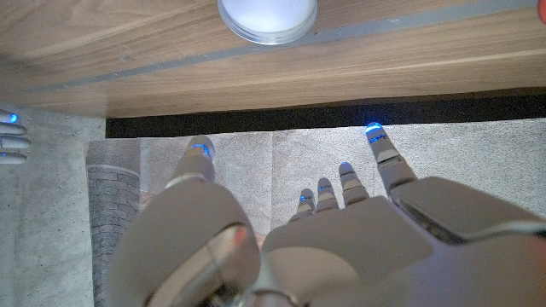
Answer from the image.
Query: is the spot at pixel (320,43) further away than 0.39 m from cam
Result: No.
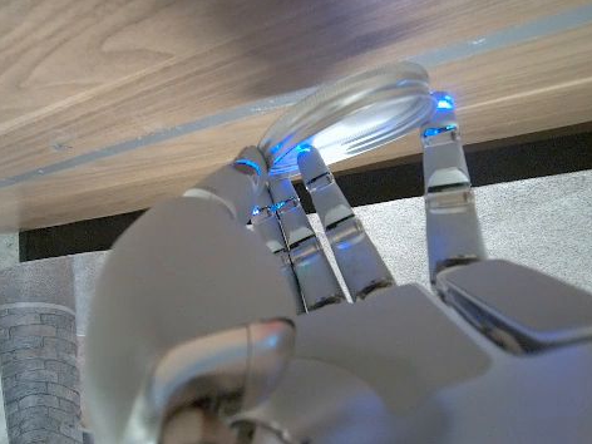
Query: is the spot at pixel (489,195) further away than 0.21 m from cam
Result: Yes.
